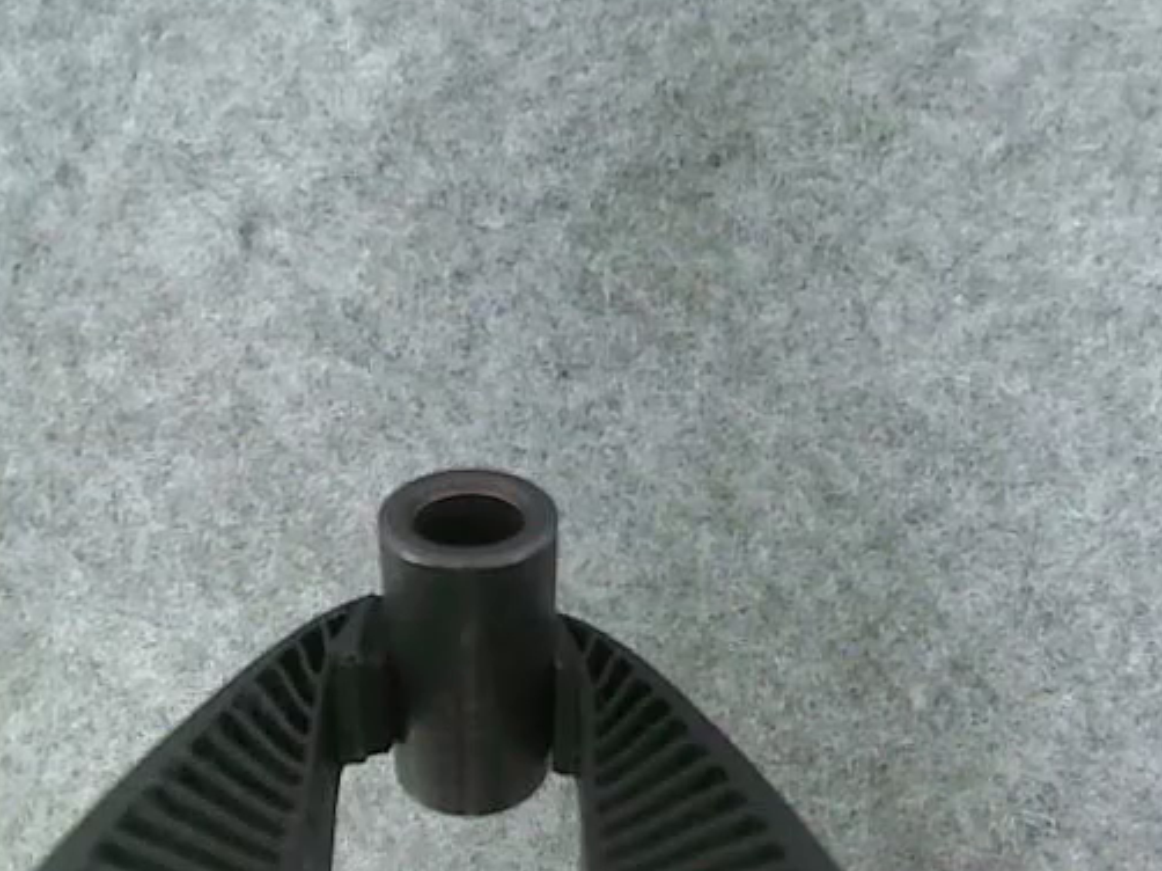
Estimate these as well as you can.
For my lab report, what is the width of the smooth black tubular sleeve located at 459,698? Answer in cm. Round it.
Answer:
2 centimetres
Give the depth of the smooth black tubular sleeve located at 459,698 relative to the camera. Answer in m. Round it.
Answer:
0.12 metres
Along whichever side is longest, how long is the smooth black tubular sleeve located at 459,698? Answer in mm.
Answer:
42 millimetres
